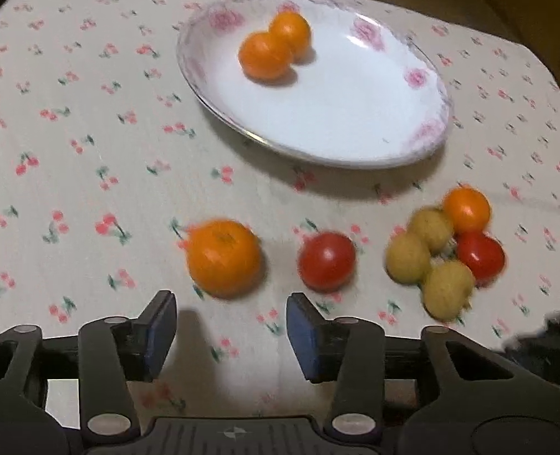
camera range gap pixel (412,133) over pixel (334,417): 19cm
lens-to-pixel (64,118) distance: 23cm
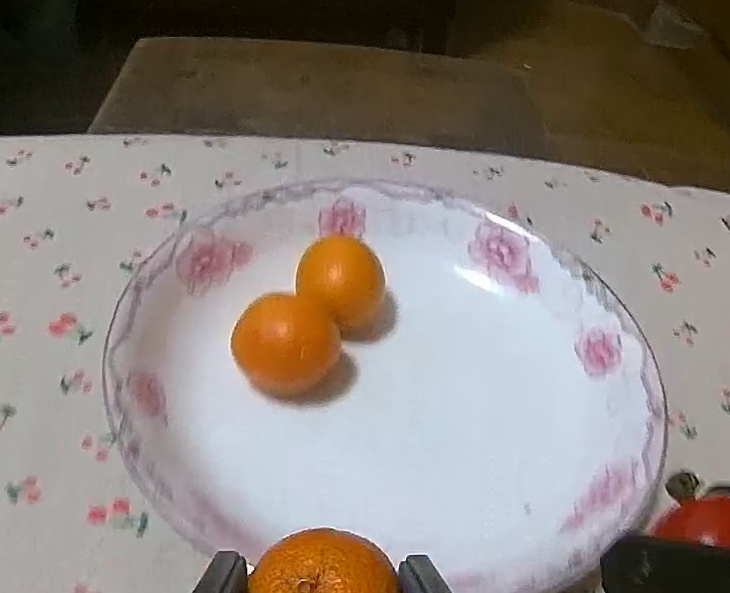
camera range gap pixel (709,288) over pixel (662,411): 11cm
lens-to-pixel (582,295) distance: 28cm
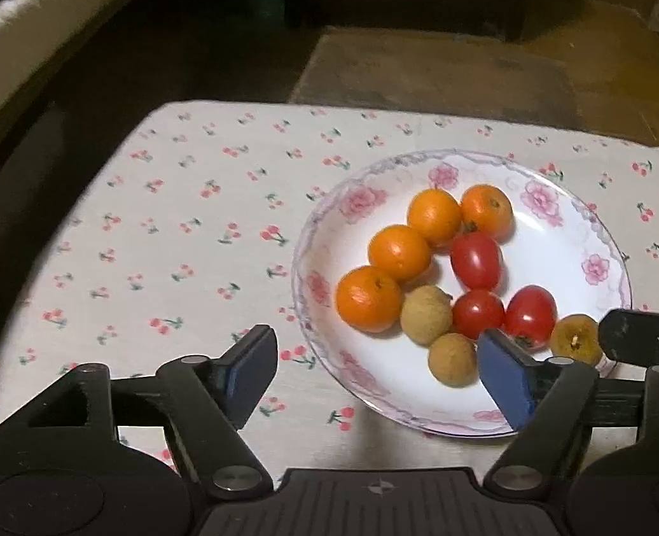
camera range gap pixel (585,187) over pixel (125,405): 22cm
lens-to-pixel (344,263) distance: 28cm
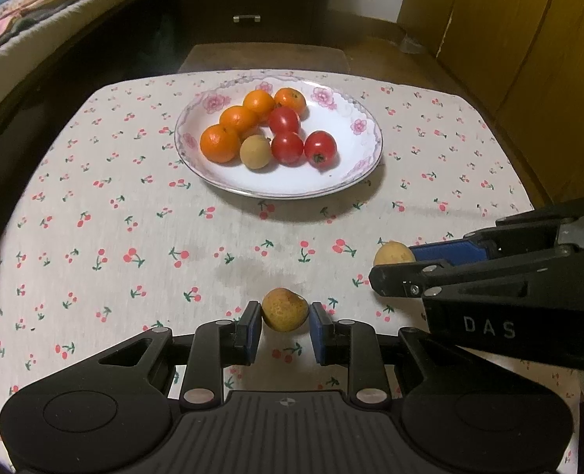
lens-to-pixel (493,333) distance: 7cm
